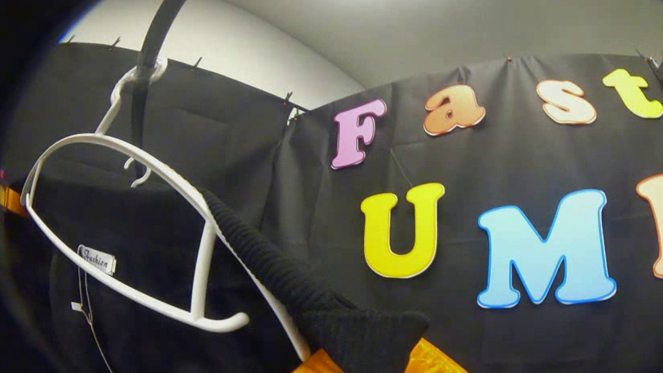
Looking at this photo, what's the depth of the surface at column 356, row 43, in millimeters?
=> 2491 millimeters.
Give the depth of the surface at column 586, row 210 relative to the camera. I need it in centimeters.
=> 36.9 centimeters.
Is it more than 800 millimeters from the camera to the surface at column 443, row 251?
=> No.
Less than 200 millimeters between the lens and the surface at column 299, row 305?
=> Yes.
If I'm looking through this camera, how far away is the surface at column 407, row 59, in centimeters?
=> 263.3 centimeters.
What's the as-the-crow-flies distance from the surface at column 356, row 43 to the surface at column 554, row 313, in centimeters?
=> 307.6 centimeters.
